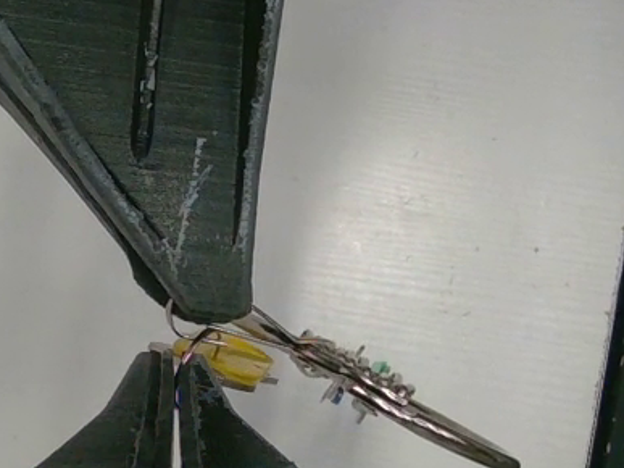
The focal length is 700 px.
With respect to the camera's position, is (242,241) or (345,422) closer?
(242,241)

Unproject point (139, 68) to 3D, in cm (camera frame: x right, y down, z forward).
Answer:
(-3.4, -3.2, 13.6)

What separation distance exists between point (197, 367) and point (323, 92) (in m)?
0.309

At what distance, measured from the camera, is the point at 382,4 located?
42.3 cm

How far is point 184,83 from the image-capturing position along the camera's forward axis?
0.139 meters

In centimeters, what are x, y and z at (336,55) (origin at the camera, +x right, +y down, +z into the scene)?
(1.2, -10.2, 41.9)

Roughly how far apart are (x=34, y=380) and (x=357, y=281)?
0.198m

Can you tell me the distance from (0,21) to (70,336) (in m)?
0.304

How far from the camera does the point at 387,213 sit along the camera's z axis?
402 mm

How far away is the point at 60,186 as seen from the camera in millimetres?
415

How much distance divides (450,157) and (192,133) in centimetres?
28.6

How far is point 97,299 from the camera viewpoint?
0.402m

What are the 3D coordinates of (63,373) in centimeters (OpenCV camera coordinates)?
(-14.7, 8.3, 39.5)

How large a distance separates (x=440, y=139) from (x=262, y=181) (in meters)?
0.101

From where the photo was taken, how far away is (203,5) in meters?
0.141

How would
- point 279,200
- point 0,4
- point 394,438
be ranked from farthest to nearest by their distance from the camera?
point 279,200 > point 394,438 > point 0,4

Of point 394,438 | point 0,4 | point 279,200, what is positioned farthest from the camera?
point 279,200

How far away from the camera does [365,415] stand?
38.3 cm

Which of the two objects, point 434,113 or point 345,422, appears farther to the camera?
point 434,113

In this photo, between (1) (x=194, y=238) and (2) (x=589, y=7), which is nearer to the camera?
(1) (x=194, y=238)

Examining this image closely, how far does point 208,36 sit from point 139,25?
1.4 centimetres

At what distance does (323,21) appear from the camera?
1.390 feet

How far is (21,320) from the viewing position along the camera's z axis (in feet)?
1.318
